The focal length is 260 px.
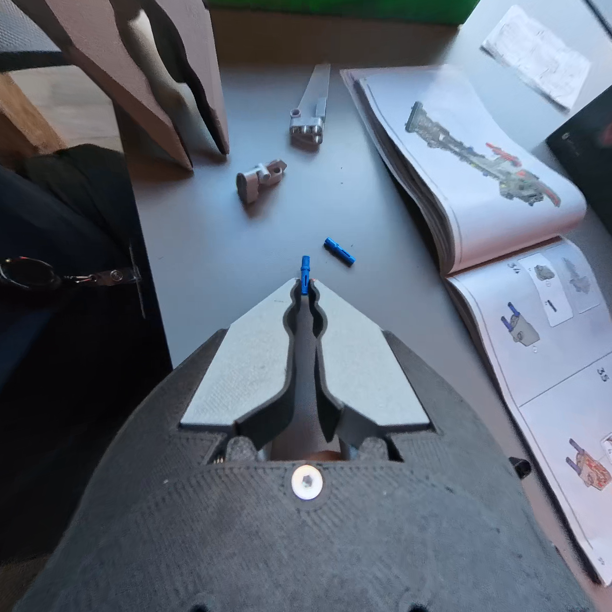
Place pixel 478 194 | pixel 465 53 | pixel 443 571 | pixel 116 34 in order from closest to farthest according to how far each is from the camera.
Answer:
1. pixel 443 571
2. pixel 116 34
3. pixel 478 194
4. pixel 465 53

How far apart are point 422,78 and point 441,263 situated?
0.18m

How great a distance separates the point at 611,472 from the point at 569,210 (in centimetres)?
18.0

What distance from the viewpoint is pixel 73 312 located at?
0.21 metres

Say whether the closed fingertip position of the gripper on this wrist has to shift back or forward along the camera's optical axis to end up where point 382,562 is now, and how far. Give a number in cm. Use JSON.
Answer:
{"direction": "back", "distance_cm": 11.2}

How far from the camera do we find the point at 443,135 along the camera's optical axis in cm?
20.7

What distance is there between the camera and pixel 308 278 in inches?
5.98

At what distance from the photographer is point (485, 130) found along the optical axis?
22.6 cm

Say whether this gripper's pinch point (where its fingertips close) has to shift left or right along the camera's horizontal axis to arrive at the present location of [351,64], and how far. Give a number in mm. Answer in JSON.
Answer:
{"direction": "right", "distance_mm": 40}

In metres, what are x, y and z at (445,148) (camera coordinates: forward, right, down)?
(0.199, 0.108, -0.122)

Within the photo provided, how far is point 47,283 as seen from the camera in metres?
0.19

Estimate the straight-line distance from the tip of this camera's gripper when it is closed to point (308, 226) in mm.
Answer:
44

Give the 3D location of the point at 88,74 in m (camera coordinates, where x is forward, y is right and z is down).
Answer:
(0.125, -0.106, -0.113)

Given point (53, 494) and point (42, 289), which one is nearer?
point (42, 289)

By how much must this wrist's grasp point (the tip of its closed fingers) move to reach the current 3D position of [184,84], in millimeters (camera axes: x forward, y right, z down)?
(31, -87, -145)

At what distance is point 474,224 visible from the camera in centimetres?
16.9

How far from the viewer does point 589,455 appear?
0.17m

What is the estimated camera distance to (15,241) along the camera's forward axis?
18.8 cm

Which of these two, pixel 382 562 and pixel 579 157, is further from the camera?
pixel 579 157

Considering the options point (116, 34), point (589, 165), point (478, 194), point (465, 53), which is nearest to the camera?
point (116, 34)

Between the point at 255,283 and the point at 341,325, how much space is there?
7.6 cm

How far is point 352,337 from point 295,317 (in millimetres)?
31

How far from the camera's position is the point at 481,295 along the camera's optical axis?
0.568 ft

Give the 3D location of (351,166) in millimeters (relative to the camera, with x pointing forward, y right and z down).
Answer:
(194, 34, -105)

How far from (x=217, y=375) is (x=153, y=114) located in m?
0.15

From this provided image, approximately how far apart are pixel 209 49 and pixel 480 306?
0.22m
